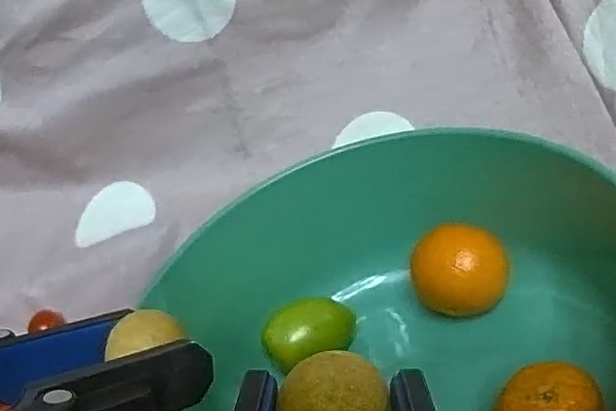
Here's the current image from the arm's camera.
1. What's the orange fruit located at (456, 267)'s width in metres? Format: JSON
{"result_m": 0.044}
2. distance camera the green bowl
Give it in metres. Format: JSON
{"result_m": 0.207}
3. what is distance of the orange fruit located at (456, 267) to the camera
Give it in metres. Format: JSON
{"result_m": 0.244}
